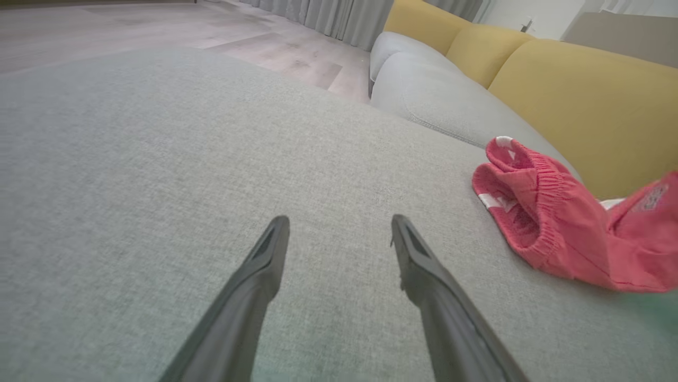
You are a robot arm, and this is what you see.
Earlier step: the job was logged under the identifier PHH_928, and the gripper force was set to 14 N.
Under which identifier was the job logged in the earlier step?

The job was logged under the identifier PHH_928.

Which one's nearer, the garment at 551,223 or the spot at 390,64?

garment at 551,223

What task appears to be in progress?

Apparently picking up a garment.

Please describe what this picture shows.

The picture shows two gripper fingers above a grey upholstered sofa with yellow back cushions, with a crumpled red garment lying on the right.

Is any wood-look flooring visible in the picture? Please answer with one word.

Yes

